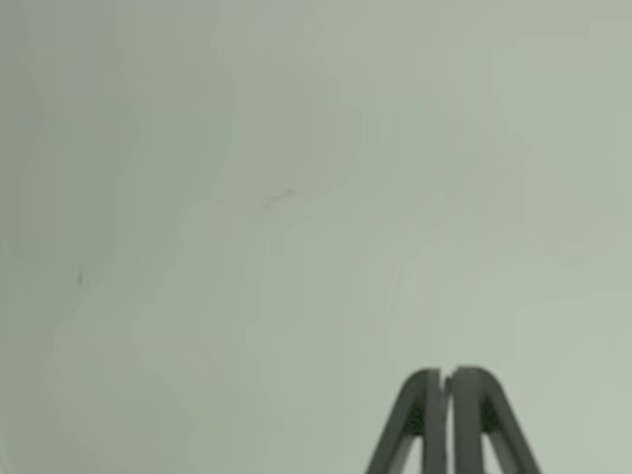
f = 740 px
How far back from the lens is the point at [437, 21] in cm? Just the number.
Answer: 52.9
Find the depth of the point at [257, 147]. Report lengths in cm. Just the number.
Answer: 58.5
Give me the depth of the point at [382, 150]. Report lengths in cm. Just the number.
Answer: 57.0
Need depth of the point at [610, 110] from the camera. Report lengths in cm. Just the number.
Answer: 53.1
Is the point at [409, 197] in excess of 100 centimeters from the lens? Return a boolean.
Answer: False
